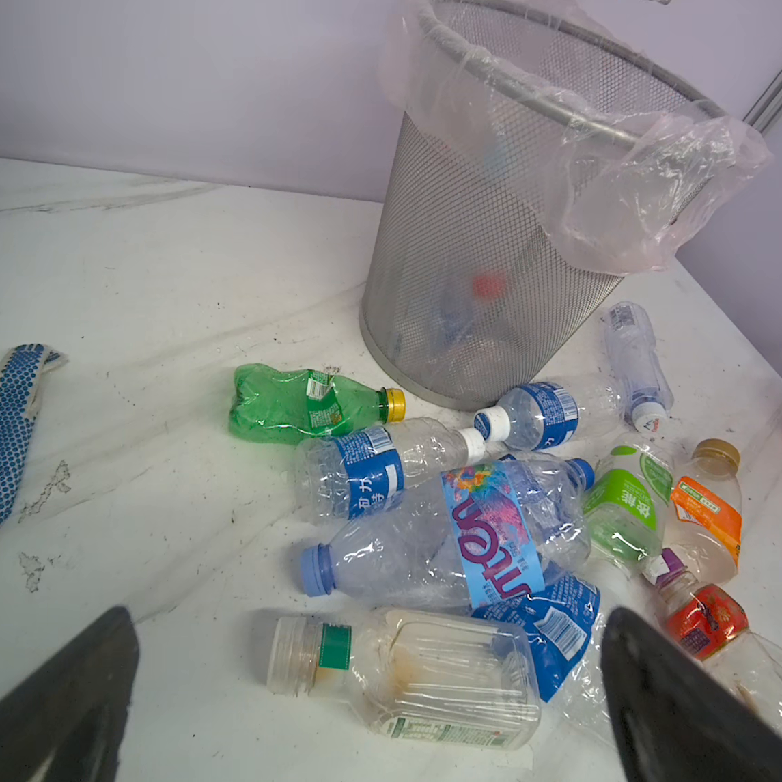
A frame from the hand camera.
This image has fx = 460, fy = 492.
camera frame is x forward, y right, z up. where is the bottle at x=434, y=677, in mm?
(281, 37, -173)

